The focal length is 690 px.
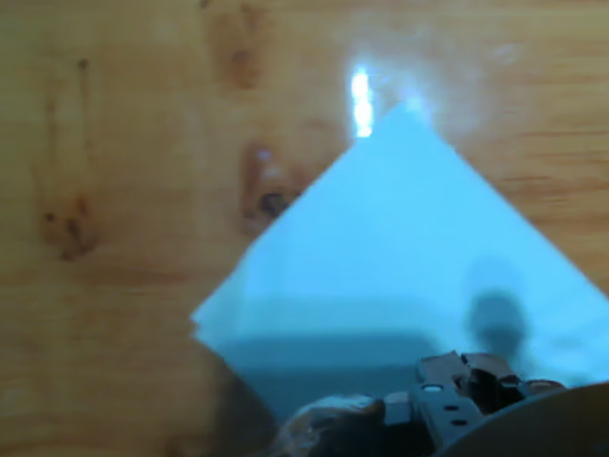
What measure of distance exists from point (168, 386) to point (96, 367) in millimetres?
35

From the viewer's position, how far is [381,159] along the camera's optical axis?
327mm

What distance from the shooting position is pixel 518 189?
0.329 m

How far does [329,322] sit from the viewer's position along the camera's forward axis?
325 mm

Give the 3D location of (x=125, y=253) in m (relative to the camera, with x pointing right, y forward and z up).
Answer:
(-0.086, 0.336, -0.012)

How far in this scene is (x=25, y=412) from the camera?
13.32 inches

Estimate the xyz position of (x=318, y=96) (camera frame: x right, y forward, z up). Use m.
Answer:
(0.007, 0.333, 0.064)

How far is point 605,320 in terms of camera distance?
0.324 meters

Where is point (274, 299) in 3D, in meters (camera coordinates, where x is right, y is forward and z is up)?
(-0.014, 0.325, -0.033)

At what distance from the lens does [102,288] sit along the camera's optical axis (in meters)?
0.337

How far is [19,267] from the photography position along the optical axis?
0.338 m

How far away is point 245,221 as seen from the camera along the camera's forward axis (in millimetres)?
334

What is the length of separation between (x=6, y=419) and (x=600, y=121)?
0.318 m

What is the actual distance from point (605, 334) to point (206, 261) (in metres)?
0.194

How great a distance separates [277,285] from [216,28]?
5.00 inches

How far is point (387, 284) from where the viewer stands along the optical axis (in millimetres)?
325

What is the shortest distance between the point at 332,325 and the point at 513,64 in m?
0.153
